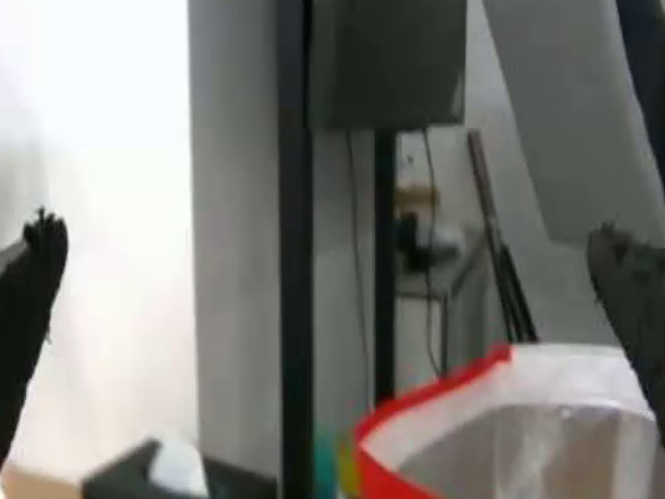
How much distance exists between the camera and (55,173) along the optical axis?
918 millimetres

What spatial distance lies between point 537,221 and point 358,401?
1.695 metres

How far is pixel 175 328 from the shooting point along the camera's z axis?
87.0 cm

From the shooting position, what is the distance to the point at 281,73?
0.909 m

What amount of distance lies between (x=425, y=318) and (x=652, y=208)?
0.636m

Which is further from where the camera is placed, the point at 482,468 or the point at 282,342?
the point at 282,342

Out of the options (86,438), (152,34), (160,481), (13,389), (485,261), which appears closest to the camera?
(13,389)

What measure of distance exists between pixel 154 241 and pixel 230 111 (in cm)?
17.8

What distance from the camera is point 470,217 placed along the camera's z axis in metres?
2.809

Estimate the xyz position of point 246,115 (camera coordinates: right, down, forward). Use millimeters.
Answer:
(-130, -151, 947)

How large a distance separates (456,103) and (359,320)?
45.1cm

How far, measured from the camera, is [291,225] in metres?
0.927

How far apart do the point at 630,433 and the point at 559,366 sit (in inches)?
2.11

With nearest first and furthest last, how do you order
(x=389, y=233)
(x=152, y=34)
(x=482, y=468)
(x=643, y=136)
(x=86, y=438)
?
(x=482, y=468) → (x=152, y=34) → (x=86, y=438) → (x=389, y=233) → (x=643, y=136)

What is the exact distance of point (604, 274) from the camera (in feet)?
0.395

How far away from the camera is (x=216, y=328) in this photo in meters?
0.907

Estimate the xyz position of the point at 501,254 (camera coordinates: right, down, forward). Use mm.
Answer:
(684, 14, 2660)

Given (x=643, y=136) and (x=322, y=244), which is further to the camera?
(x=643, y=136)

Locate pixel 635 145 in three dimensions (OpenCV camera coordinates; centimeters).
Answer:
(75.0, -19.4, 163.8)

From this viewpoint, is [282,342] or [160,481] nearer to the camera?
[160,481]

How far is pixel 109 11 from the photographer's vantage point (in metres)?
0.856

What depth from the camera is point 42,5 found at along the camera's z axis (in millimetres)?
896

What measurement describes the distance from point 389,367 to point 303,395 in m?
0.563
